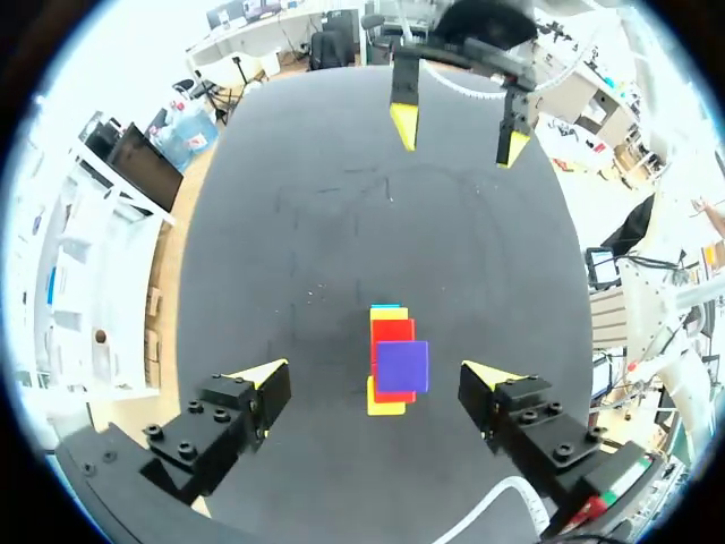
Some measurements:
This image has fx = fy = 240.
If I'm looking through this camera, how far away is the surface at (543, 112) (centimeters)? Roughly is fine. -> About 115 cm.
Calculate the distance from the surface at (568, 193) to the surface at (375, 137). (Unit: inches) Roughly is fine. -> About 67 in.
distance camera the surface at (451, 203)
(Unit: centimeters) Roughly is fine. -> About 32 cm.
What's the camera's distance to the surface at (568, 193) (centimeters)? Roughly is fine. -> About 123 cm.
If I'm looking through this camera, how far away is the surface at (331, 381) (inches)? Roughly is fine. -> About 10 in.
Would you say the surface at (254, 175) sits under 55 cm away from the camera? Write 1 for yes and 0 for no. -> 1
